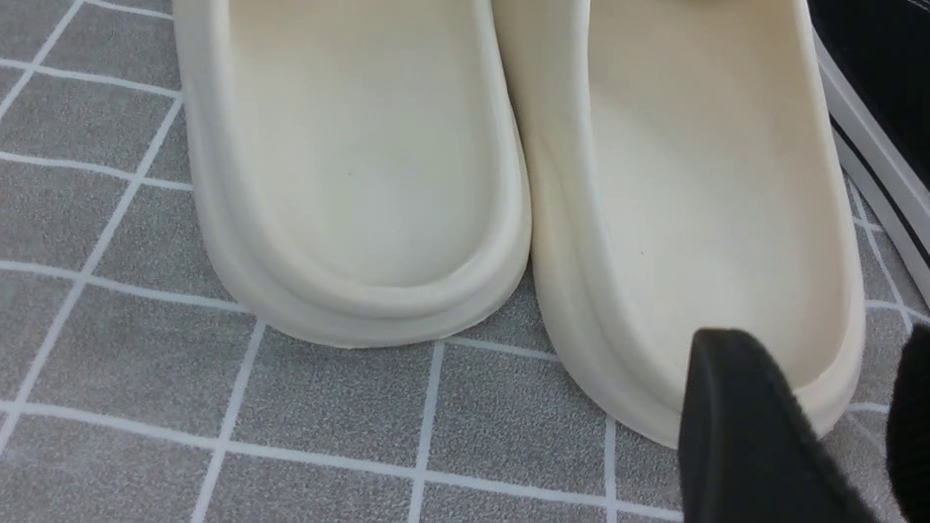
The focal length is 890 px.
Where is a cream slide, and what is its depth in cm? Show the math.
Position in the image: (358, 159)
Opposite edges: (184, 100), (499, 58)
Apparent span = sqrt((499 - 184)^2 + (100 - 58)^2) = 318 px
Actual span ≈ 9.2 cm
Distance = focal length * actual span / apparent span = 890 * 9.2 / 318 = 25.7 cm
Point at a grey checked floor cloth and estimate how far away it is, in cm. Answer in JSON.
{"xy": [85, 395], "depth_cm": 21.4}
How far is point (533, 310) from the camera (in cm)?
25.5
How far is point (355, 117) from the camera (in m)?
0.270
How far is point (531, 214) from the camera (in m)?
0.252
